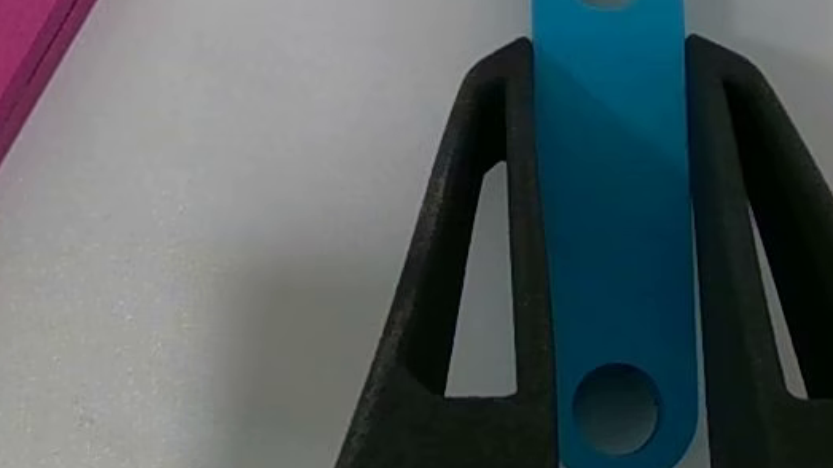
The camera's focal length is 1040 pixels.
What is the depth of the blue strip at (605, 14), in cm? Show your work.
Physical span ≈ 1.7 cm
Edges: (530, 17), (683, 11)
Span in the image = √((683 - 530)² + (17 - 11)²) = 153 px
Distance = focal length × physical span / span in the image = 1040 × 1.7 / 153 = 11.6 cm
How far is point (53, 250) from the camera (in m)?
0.12
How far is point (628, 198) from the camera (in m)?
0.12
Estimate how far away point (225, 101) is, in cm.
12.2
